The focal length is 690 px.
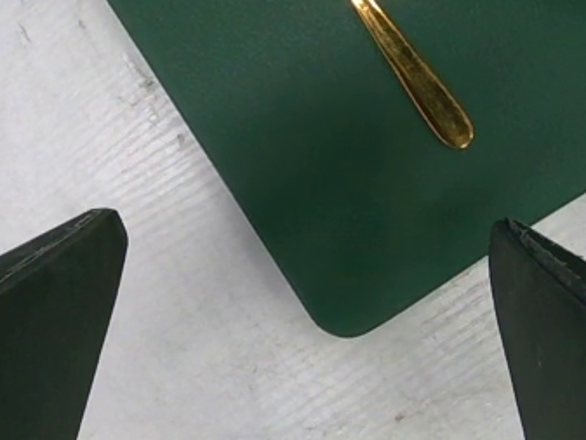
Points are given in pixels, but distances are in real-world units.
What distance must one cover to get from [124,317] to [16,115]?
3.09 inches

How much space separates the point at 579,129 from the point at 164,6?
0.468 feet

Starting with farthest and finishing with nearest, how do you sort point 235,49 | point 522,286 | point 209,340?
point 209,340 > point 235,49 > point 522,286

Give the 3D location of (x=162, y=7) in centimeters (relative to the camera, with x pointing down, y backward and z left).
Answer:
(-7.0, -22.1, 4.3)

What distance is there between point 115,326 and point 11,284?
14.6cm

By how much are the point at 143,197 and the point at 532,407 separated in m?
0.15

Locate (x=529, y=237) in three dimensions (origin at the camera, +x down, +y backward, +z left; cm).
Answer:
(0.3, -12.6, -4.4)

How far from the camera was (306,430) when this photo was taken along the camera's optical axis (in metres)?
0.25

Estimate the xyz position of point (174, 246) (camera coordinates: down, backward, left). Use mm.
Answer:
(8, -240, 40)

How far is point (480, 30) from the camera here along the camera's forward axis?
215 millimetres

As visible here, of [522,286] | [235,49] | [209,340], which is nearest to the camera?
[522,286]

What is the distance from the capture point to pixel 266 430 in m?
0.25

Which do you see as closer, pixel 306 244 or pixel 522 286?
pixel 522 286

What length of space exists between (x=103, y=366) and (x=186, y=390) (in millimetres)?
31

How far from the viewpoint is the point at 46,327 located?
0.381ft

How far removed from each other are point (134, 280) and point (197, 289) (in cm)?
2.2

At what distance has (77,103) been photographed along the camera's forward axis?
9.13 inches

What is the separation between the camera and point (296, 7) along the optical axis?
21.8cm

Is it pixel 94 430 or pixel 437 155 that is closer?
pixel 437 155

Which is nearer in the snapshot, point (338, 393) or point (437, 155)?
point (437, 155)

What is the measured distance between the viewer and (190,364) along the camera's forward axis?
248 mm

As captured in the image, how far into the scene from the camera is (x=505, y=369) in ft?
0.79

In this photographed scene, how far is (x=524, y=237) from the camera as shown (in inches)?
4.97
